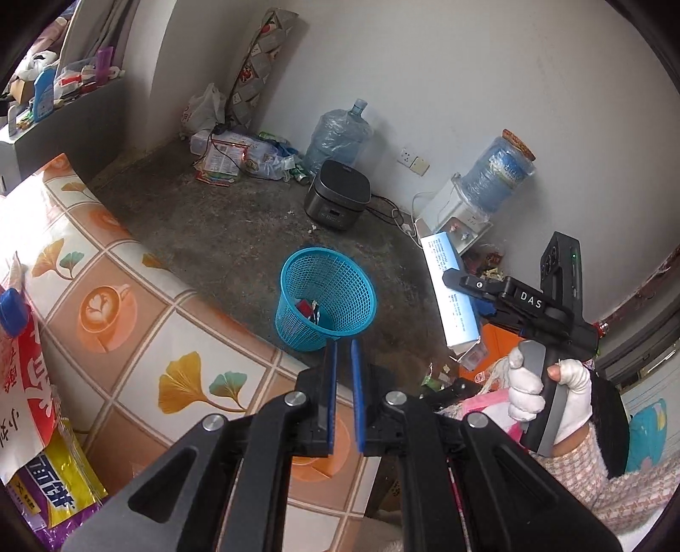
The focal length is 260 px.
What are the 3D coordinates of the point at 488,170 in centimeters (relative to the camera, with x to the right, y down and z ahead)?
(71.8, -56.3, 103.3)

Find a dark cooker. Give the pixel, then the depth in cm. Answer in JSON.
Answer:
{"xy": [338, 198], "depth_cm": 95.2}

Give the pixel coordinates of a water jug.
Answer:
(340, 136)

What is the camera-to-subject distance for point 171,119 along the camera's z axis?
862mm

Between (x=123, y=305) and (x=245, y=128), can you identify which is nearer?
(x=123, y=305)

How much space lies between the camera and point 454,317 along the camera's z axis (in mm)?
213

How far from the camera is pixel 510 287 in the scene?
0.568ft

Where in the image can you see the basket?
(298,327)

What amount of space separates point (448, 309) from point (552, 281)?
11.5 centimetres

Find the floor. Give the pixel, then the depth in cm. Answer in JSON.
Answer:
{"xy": [238, 238], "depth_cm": 86.4}

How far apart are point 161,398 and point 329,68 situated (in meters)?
1.445

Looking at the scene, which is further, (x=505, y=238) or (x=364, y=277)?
(x=505, y=238)

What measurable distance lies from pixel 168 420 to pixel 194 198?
0.954 metres

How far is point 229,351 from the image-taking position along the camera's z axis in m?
0.195

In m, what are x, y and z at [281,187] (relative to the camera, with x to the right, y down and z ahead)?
(-0.269, -0.455, 1.128)

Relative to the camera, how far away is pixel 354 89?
104.9cm

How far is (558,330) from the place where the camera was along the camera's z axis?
6.26 inches

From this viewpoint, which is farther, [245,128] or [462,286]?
[245,128]

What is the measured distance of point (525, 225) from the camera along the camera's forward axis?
52.86 inches

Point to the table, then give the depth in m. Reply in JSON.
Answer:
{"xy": [140, 340], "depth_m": 0.162}

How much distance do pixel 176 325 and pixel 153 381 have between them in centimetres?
5.2

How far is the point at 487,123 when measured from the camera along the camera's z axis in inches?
39.62

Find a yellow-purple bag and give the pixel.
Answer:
[60, 480]
